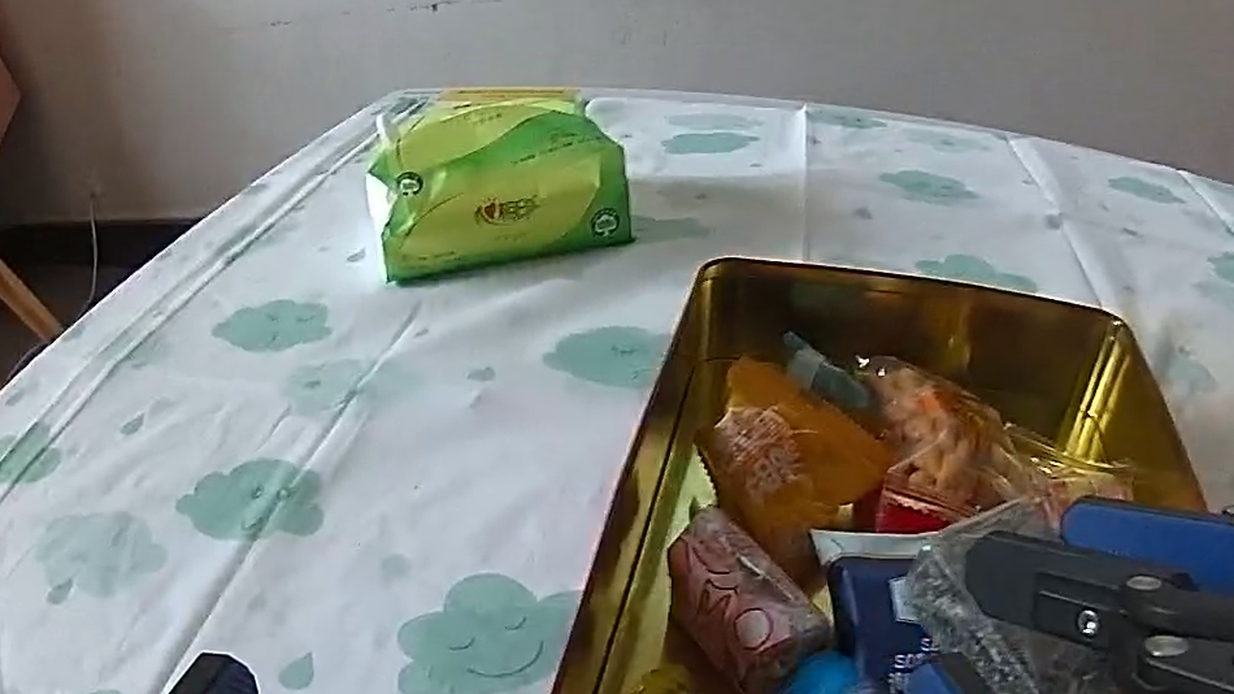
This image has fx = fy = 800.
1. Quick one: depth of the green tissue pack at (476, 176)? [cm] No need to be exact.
I'd estimate 40 cm.
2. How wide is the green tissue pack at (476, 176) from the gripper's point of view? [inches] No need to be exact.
Around 5 in, I'd say.
